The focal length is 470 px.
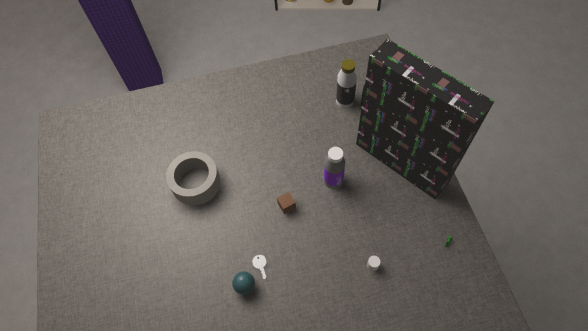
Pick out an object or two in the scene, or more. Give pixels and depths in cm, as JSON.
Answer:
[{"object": "block", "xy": [286, 203], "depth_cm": 98.8}, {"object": "ball", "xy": [243, 283], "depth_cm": 89.6}, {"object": "cap", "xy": [373, 263], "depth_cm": 92.3}, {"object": "bottle", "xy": [334, 168], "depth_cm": 95.4}]

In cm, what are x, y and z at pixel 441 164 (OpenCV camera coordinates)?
(28.3, -0.2, 90.0)

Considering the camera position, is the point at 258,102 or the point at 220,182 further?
the point at 258,102

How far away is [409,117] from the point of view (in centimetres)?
86.6

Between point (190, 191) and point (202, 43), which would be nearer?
point (190, 191)

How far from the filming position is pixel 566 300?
5.862ft

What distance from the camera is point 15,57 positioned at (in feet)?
8.179

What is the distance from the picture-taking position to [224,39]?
2495 mm

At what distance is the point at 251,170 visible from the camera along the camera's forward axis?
1.063 metres

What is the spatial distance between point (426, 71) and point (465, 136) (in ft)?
0.421

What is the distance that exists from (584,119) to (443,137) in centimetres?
172.0

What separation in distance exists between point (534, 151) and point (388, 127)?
146.2 centimetres

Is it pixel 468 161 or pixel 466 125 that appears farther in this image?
pixel 468 161

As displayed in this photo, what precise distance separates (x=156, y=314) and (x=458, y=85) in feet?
2.310

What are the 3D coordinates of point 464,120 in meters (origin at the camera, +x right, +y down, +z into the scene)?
(0.279, -0.074, 0.766)

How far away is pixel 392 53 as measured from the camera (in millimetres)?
820

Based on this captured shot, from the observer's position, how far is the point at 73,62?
96.82 inches

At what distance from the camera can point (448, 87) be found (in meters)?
0.781
